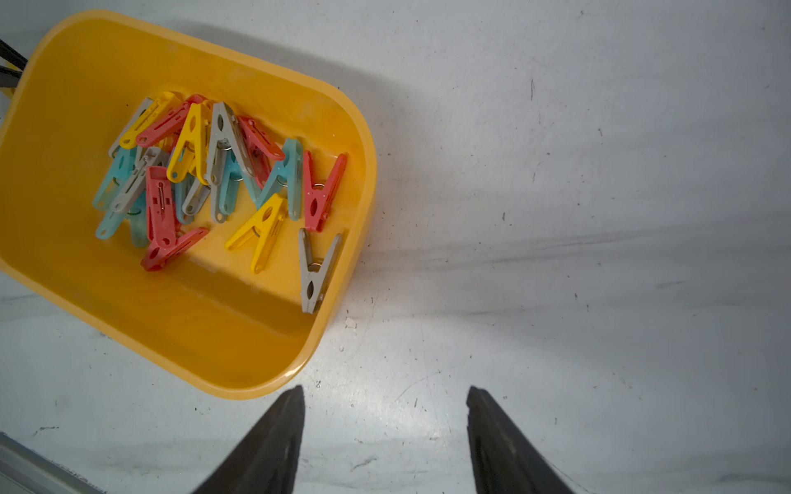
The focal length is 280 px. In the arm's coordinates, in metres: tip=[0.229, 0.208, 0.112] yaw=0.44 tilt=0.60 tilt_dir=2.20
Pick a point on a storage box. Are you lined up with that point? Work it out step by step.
Storage box: at (214, 342)
Going straight down, the gripper lands at: (407, 343)
Error right in the image ≈ -0.121 m
Error up in the image ≈ 0.003 m
Image right, in the arm's axes = (cos(yaw), sin(yaw)) = (cos(0.44), sin(0.44)) = (0.905, 0.426)
Image up, in the arm's axes = (-sin(yaw), cos(yaw)) = (-0.426, 0.905)
Move = error right · image right + error up · image up = -0.121 · (0.905, 0.426) + 0.003 · (-0.426, 0.905) = (-0.111, -0.049) m
Target = tip + move = (0.229, 0.208) + (-0.111, -0.049) = (0.118, 0.159) m
Distance to move = √((-0.111)² + (-0.049)²) = 0.121 m
Lined up (within 0.02 m)? 0.121 ≥ 0.02, so no
